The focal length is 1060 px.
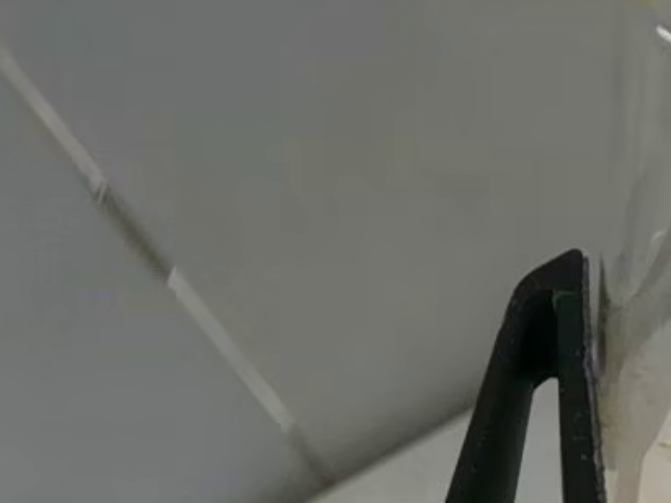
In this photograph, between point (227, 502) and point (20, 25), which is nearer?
point (20, 25)

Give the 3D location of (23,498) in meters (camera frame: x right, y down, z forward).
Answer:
(-0.123, 0.102, 0.465)

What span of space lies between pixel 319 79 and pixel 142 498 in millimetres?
215

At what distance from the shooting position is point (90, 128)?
1.214ft

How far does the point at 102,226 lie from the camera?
1.295ft

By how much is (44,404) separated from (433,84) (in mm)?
193

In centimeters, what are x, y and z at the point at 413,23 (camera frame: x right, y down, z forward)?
(2.9, -8.0, 38.1)

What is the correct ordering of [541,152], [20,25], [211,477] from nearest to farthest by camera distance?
1. [20,25]
2. [541,152]
3. [211,477]

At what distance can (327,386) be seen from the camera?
1.590ft

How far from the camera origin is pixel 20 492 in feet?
1.513

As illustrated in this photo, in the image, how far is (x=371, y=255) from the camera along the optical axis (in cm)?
44.4

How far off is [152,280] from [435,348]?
0.455 feet

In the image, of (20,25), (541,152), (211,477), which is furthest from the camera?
(211,477)

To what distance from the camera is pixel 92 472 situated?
468mm

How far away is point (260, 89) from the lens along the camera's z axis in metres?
0.380

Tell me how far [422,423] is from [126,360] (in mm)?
155

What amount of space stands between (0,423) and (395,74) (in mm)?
201

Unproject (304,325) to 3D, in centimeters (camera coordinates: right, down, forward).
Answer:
(-1.1, 3.2, 45.6)

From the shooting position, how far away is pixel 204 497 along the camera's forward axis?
0.502m

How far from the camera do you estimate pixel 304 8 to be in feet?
1.198

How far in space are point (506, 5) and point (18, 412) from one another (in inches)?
9.45

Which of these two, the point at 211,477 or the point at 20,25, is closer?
the point at 20,25
